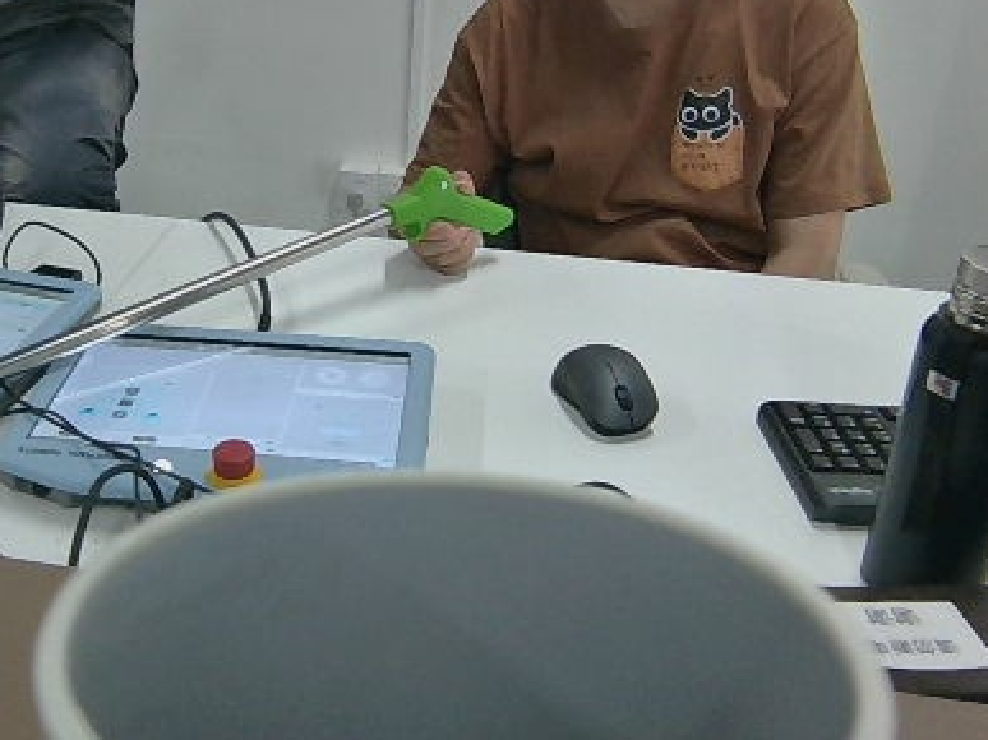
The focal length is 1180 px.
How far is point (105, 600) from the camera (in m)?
0.135
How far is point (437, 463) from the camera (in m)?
0.863
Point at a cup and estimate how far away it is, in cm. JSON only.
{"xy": [361, 667], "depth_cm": 15.5}
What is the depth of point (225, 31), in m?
2.468
